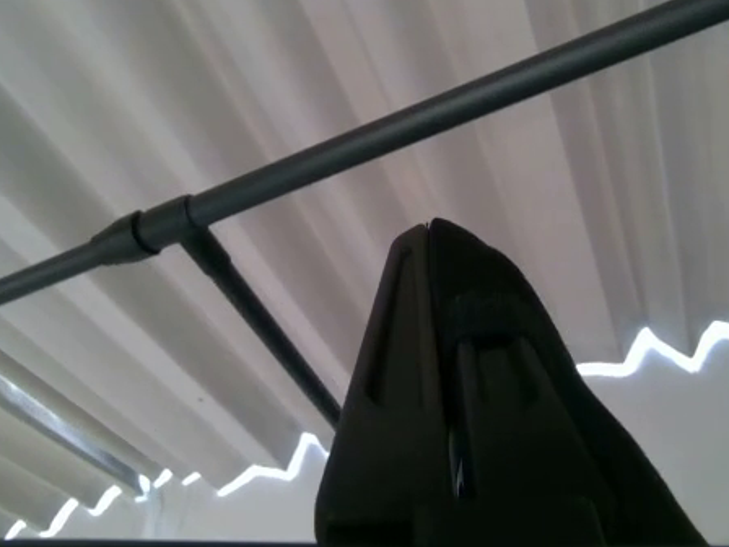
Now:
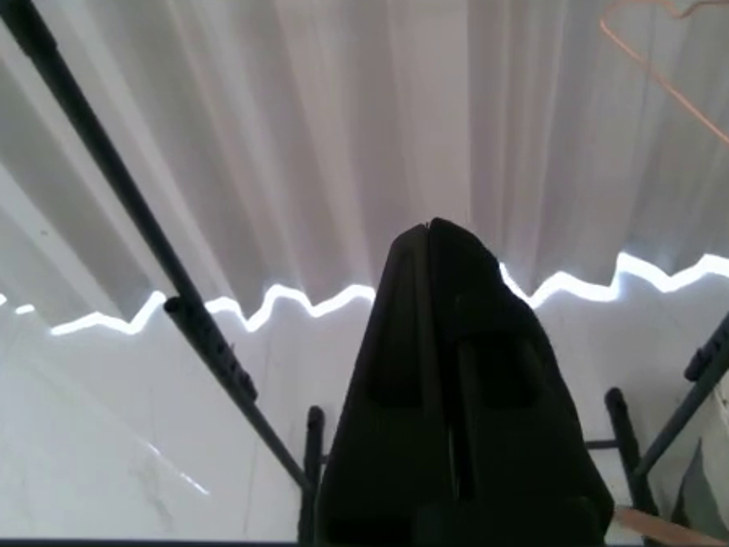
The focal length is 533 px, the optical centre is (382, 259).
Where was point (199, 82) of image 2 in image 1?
[311, 232]
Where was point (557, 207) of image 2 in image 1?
[692, 255]
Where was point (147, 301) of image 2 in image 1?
[298, 444]
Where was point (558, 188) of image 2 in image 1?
[688, 235]
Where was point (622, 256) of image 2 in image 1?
out of view
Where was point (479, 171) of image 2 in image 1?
[598, 242]
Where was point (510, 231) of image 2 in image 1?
[647, 293]
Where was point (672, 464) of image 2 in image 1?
out of view
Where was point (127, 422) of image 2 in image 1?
out of view
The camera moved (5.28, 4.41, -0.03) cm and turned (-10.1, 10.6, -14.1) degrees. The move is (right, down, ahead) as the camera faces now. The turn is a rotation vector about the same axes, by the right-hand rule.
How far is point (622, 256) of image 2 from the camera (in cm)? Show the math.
Same point in image 1: out of view, so can't triangulate
Depth ≈ 142.5 cm
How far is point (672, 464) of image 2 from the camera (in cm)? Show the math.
Same point in image 1: out of view, so can't triangulate
Depth ≈ 107.5 cm
